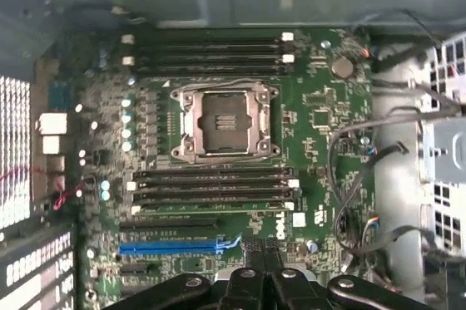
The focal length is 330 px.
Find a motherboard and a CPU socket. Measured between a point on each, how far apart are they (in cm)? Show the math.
Motherboard: at (202, 128), depth: about 31.2 cm
CPU socket: at (225, 115), depth: about 31.4 cm
Difference across the image: about 2.4 cm
Depth difference = 31.4 - 31.2 = 0.2 cm
Straight-line distance = sqrt(difference across the image^2 + depth difference^2) = sqrt(2.4^2 + 0.2^2) = 2.4 cm
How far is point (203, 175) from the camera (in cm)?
31.1
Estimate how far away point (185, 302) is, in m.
0.089
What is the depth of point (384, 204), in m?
0.333
